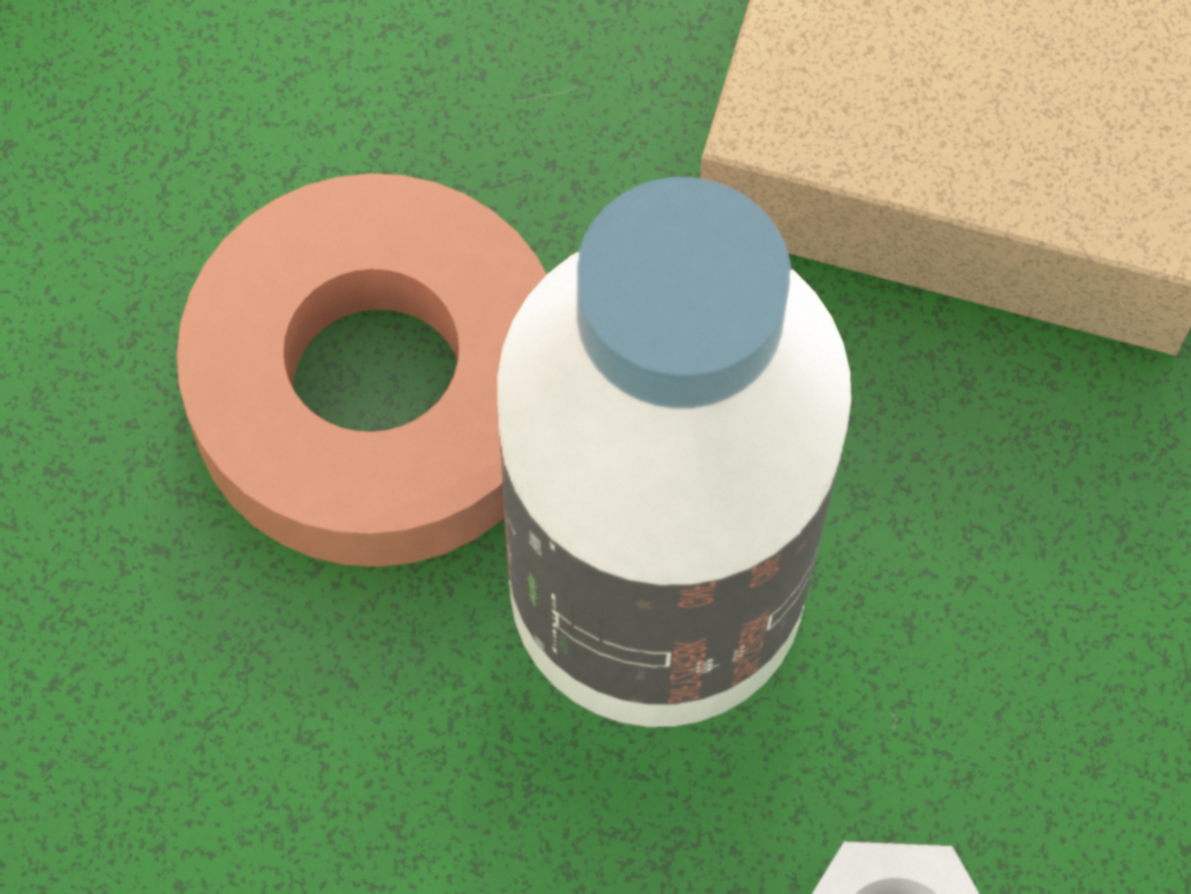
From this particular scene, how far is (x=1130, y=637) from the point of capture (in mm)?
548

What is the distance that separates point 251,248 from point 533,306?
0.111 metres

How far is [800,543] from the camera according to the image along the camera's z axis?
1.554 feet

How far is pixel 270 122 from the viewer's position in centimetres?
58.3

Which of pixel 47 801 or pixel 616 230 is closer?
pixel 616 230

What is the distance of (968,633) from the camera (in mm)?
548

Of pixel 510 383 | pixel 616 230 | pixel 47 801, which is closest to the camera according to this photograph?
pixel 616 230

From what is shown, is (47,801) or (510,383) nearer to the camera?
(510,383)

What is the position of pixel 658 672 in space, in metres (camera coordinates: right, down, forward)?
(0.011, 0.038, 0.509)

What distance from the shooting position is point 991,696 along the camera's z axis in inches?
21.43

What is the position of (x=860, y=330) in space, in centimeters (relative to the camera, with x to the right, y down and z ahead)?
(5.0, -2.2, 56.9)

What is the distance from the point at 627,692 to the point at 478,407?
0.060 m

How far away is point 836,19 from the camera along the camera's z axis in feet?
1.822

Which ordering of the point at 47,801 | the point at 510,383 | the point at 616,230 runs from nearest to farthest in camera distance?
the point at 616,230 < the point at 510,383 < the point at 47,801

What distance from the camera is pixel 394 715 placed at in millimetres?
542

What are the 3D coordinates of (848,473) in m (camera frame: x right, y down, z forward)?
(0.047, 0.005, 0.559)

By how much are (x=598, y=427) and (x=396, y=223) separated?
130 millimetres

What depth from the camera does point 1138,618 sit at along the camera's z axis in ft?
1.803

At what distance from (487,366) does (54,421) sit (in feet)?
0.275

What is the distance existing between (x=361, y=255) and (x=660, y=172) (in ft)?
0.211

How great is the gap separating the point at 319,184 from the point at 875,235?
0.104 m

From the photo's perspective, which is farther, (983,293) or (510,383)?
(983,293)

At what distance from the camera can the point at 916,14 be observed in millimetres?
556
